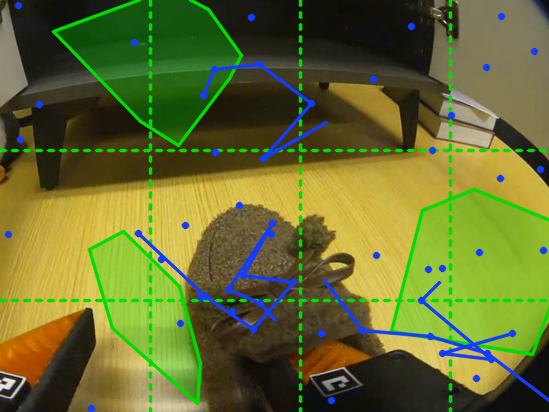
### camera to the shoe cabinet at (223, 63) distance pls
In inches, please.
~8.8 in

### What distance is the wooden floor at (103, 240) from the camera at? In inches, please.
~8.0 in

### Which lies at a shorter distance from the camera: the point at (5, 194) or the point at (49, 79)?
the point at (49, 79)

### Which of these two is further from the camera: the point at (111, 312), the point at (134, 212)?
the point at (134, 212)

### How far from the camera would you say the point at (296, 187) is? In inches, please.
~11.3 in

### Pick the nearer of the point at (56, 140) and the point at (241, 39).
the point at (56, 140)

